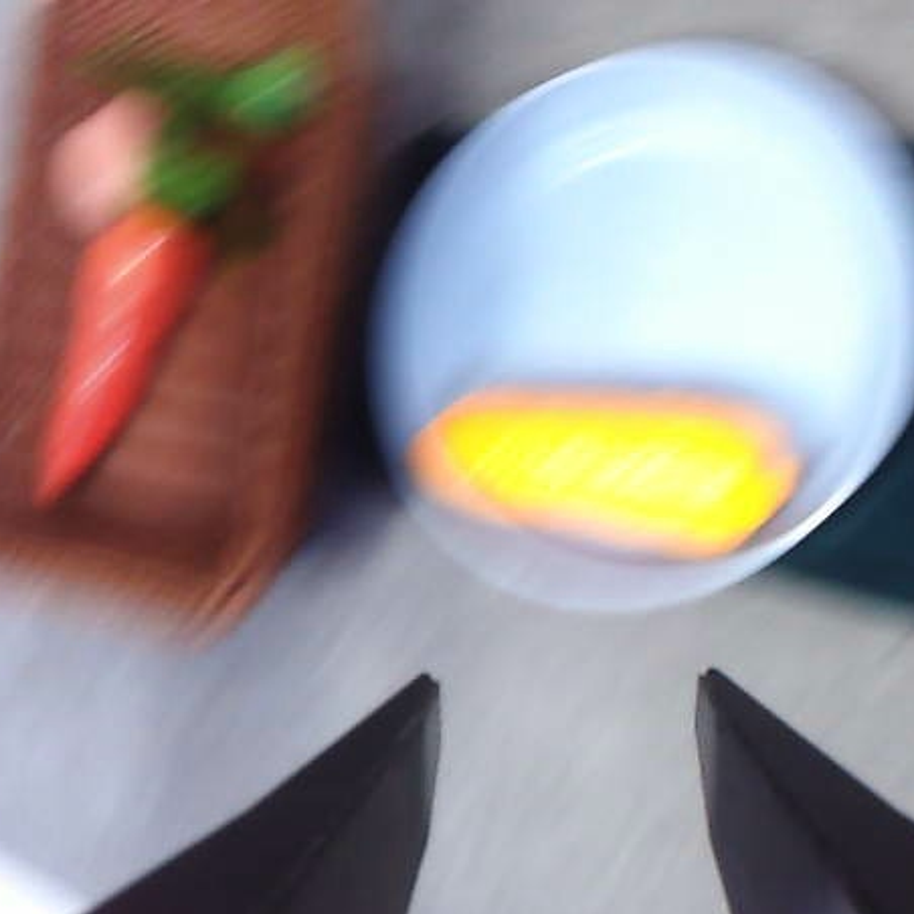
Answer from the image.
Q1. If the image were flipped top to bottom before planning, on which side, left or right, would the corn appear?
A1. right

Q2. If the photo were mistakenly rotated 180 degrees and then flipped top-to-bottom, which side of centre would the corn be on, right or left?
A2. left

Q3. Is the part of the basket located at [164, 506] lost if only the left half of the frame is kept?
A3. no

